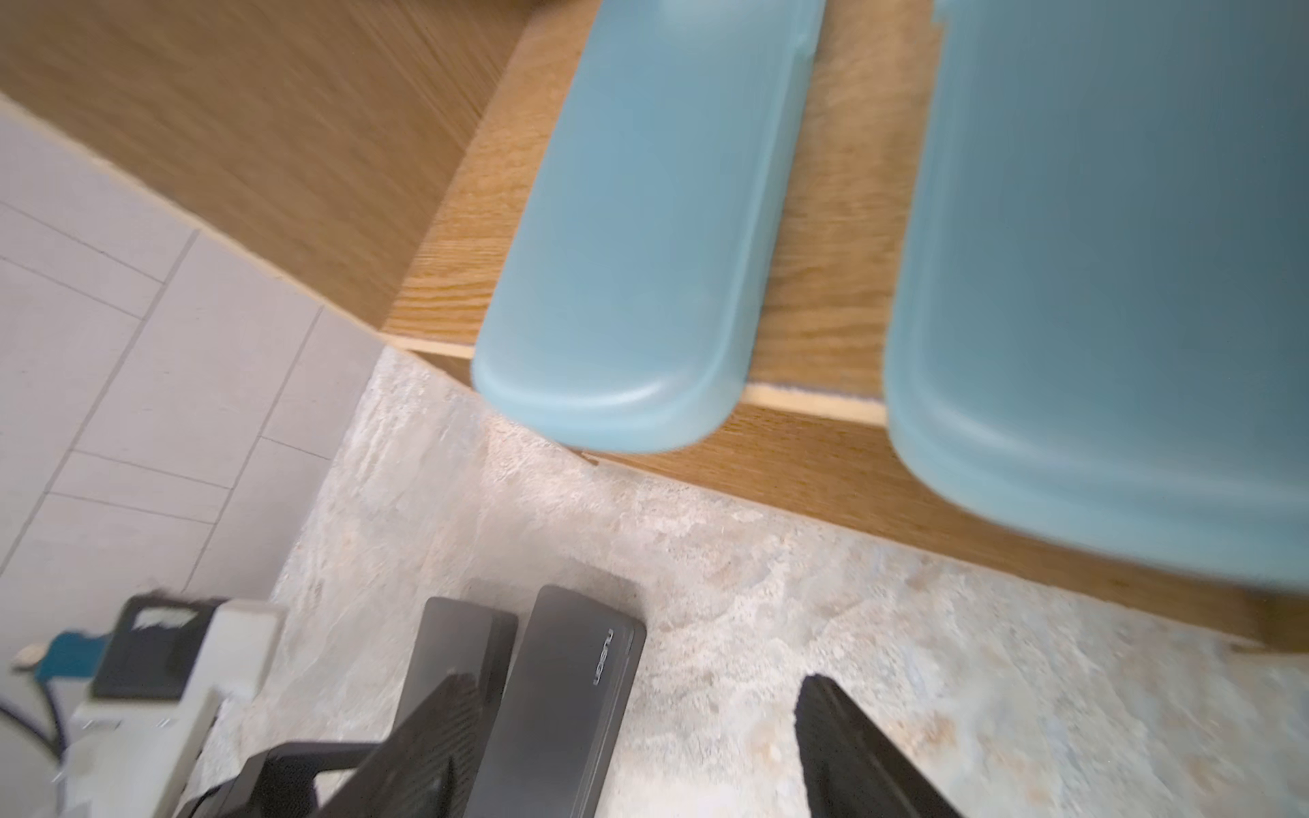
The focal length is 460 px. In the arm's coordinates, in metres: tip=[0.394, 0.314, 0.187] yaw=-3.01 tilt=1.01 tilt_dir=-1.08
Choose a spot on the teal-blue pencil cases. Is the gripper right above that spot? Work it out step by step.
Teal-blue pencil cases: at (639, 233)
Where the gripper would land: (816, 677)
Error right in the picture ≈ 0.007 m (measured parallel to the ground, though from here the point appears left of the landing spot)
Error up in the picture ≈ 0.093 m
Picture right, in the arm's axes = (cos(yaw), sin(yaw)) = (cos(-3.01), sin(-3.01)) = (-0.991, -0.131)
Picture up, in the arm's axes = (-sin(yaw), cos(yaw)) = (0.131, -0.991)
Move = error right × picture right + error up × picture up = 0.007 × (-0.991, -0.131) + 0.093 × (0.131, -0.991) = (0.005, -0.093) m
Goal = tip + move = (0.394, 0.314) + (0.005, -0.093) = (0.399, 0.221) m
Distance to move = √(0.005² + (-0.093)²) = 0.093 m
Lined up (within 0.02 m)? 0.093 ≥ 0.02, so no
